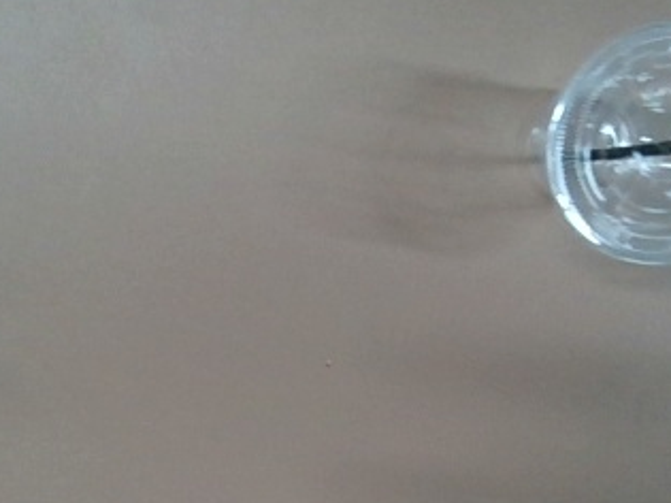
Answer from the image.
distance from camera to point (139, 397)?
20.6 in
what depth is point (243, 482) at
20.7 in
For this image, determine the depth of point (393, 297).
20.1 in
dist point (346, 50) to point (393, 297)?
5.8 in
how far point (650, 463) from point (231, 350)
10.8 in
